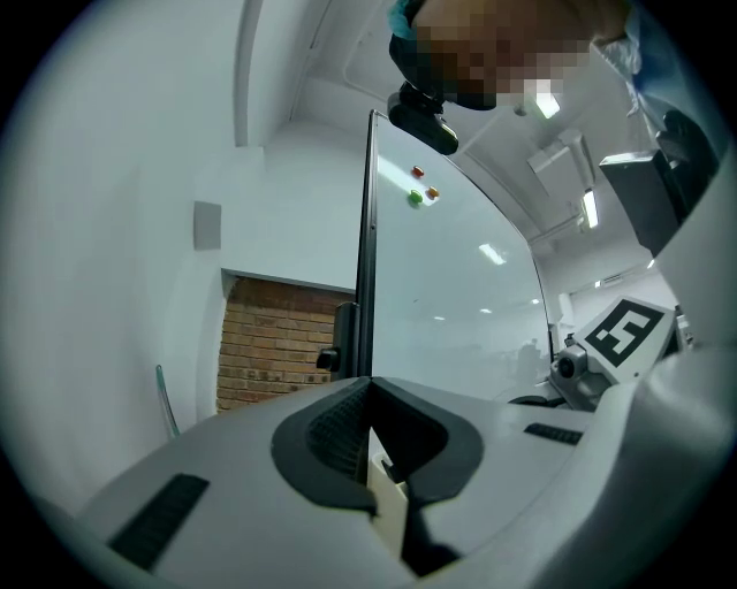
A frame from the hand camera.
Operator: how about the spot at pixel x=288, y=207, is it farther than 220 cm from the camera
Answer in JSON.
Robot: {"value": false}
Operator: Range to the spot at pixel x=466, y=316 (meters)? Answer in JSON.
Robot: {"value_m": 0.288}
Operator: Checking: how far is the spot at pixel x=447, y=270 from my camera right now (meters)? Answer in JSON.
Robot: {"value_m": 0.289}
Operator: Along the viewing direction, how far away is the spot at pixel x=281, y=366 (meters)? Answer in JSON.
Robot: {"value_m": 0.830}
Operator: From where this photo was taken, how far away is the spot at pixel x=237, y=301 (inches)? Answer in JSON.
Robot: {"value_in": 32.4}
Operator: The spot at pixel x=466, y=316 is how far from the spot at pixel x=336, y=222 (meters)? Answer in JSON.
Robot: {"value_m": 1.013}
